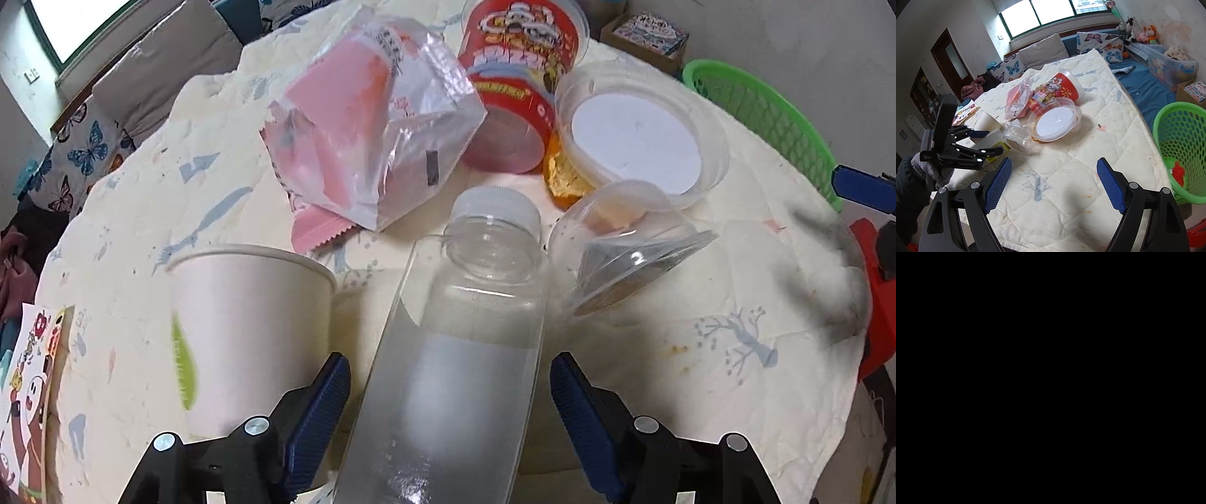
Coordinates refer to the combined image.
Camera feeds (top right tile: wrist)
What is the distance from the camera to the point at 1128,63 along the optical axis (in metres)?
1.026

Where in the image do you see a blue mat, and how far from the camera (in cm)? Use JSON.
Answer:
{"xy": [1146, 78], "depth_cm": 74.7}

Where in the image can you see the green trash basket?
(1187, 148)

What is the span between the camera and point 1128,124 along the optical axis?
204mm

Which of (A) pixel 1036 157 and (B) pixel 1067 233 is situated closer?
(B) pixel 1067 233

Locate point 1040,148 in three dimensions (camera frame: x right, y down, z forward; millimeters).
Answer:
(-20, 44, 243)

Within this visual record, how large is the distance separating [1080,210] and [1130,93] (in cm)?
82.3

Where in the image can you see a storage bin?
[1171,63]

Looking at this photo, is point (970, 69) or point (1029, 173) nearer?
point (1029, 173)

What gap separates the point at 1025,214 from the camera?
0.154m

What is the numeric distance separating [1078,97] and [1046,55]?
1.414 m

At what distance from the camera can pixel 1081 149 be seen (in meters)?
0.207

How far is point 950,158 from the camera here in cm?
14.7

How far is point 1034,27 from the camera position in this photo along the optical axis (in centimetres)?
193.6

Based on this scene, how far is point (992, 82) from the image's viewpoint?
172.9 centimetres

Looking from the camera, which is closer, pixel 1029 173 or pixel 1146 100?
pixel 1029 173

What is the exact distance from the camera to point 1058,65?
553 millimetres

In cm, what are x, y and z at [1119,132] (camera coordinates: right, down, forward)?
(12.1, 1.1, 20.1)

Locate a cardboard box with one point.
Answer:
(1196, 92)

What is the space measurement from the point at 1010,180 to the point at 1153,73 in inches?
46.19

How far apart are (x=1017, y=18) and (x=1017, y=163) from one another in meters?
2.763
